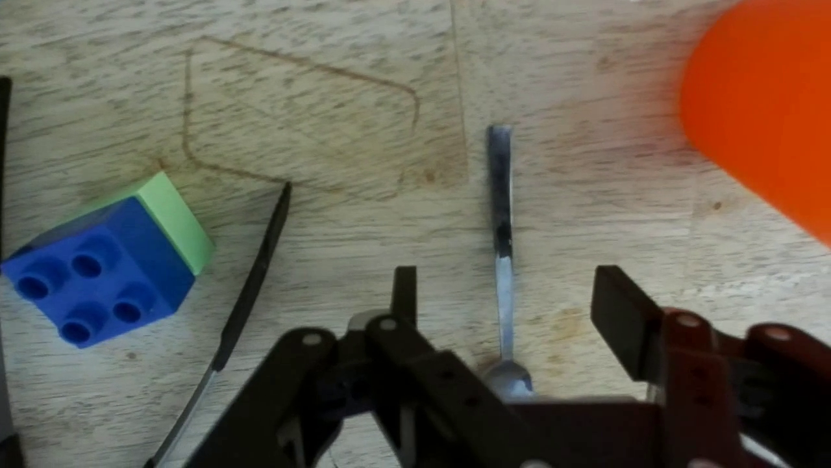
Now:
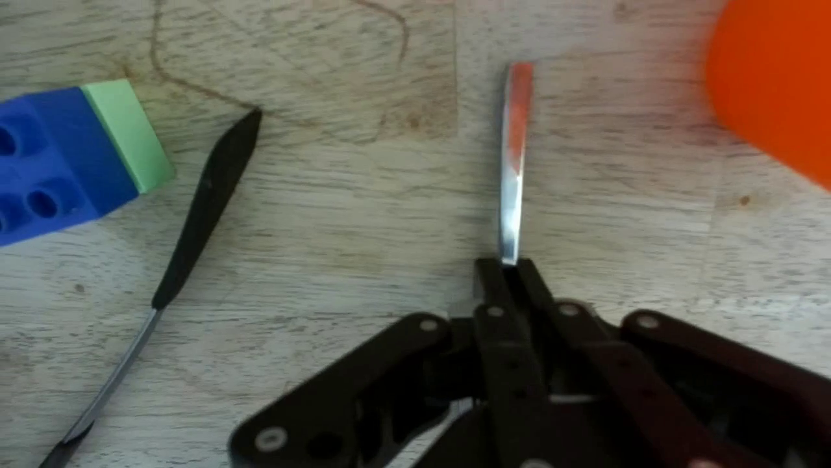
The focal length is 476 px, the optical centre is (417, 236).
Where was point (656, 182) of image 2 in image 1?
[642, 200]
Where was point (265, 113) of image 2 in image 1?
[294, 184]
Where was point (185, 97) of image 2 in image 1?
[218, 180]
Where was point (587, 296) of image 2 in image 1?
[588, 301]
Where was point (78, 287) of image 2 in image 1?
[130, 355]
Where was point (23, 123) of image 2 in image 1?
[99, 244]
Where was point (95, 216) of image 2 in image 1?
[170, 310]
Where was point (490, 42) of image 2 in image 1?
[492, 102]
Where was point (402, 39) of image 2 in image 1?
[414, 108]
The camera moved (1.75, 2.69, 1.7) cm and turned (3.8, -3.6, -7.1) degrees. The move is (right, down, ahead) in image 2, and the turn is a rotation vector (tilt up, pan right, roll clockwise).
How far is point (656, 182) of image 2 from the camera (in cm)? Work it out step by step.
In image 1: (642, 200)
Lens distortion: small
Without the rotation = (642, 200) rotated by (-3.8, 3.6, 7.1) degrees = (680, 262)
Disparity in y = 262 - 182 = 80 px
Pixels from centre = 262 - 236 = 26 px
Depth = (focal length * move down - pixels from centre * move ahead) / disparity = (476 * 2.69 - 26 * 1.7) / 80 = (1280.44 - 44.2) / 80 = 1236.24 / 80 = 15.5 cm
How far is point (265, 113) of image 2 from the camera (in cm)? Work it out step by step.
In image 1: (294, 184)
Lens distortion: small
Without the rotation = (294, 184) rotated by (-3.8, 3.6, 7.1) degrees = (331, 204)
Disparity in y = 204 - 113 = 91 px
Pixels from centre = 204 - 236 = -32 px
Depth = (focal length * move down - pixels from centre * move ahead) / disparity = (476 * 2.69 - (-32) * 1.7) / 91 = (1280.44 - (-54.4)) / 91 = 1334.84 / 91 = 14.7 cm
